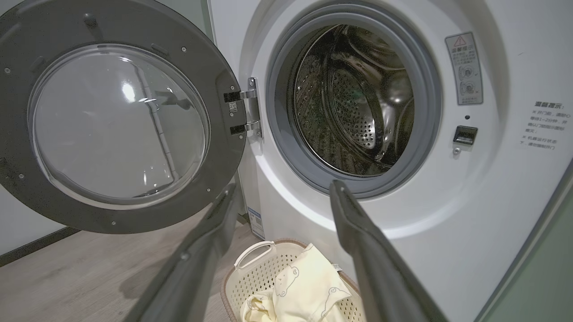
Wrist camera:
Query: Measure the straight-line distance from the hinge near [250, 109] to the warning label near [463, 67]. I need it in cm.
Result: Straight line: 39.7 cm.
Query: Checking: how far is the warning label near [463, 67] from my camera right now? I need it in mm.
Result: Approximately 244 mm.
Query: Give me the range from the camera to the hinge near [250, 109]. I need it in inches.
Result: 20.4 in or so.
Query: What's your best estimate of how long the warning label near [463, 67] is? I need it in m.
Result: close to 0.082 m
